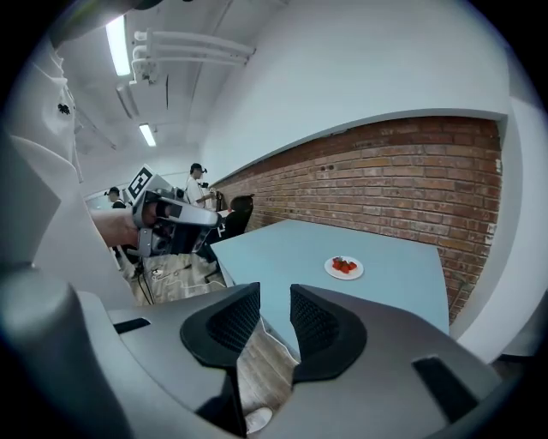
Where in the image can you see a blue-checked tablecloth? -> This photo doesn't show any blue-checked tablecloth.
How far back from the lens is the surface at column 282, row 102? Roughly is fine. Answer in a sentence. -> In this image, the depth of the surface at column 282, row 102 is roughly 837 mm.
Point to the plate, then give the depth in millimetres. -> column 343, row 267, 435 mm
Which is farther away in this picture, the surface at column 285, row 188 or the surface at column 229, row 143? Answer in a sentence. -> Comparing the surface at column 229, row 143 and the surface at column 285, row 188, the more distant object is the surface at column 229, row 143.
